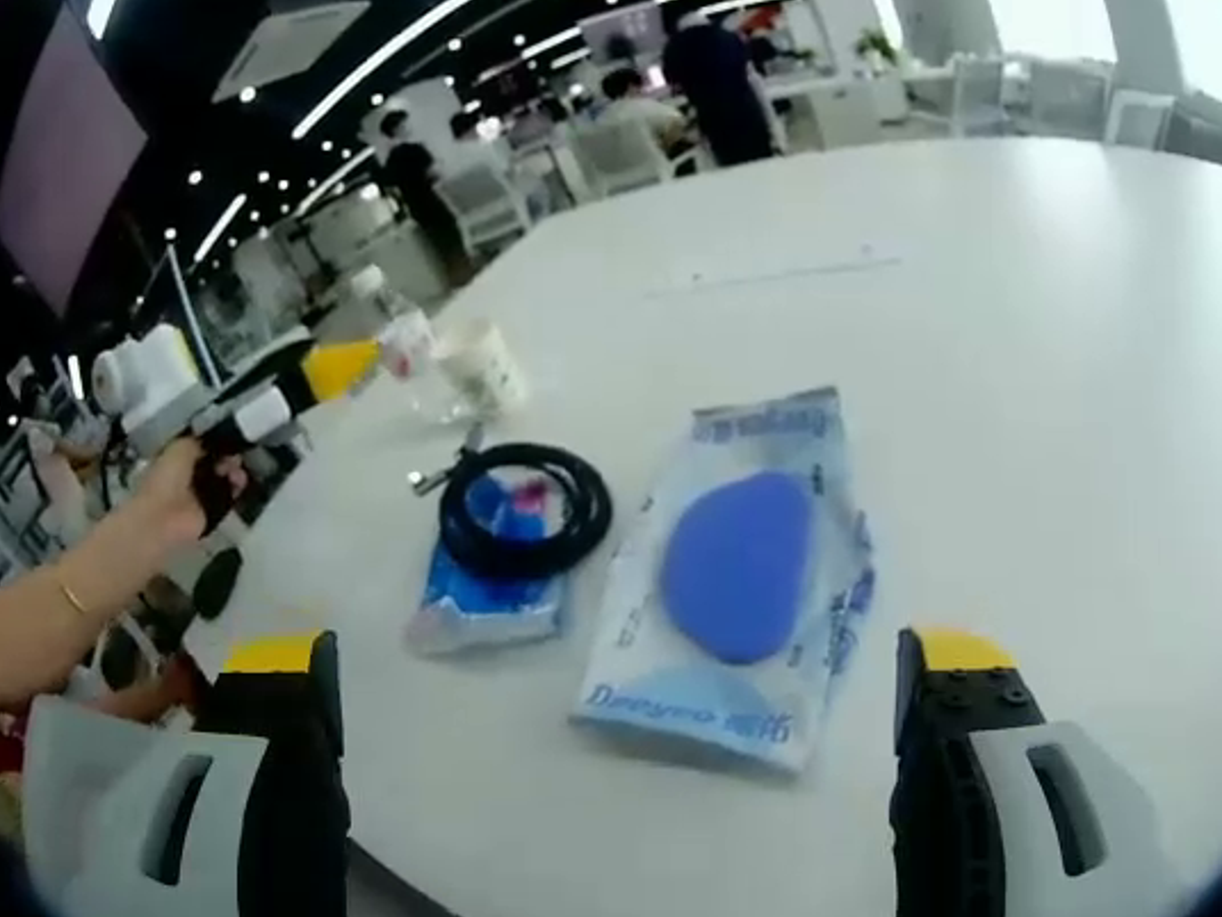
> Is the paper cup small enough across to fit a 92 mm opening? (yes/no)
yes
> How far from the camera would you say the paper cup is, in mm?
I'd estimate 410 mm.
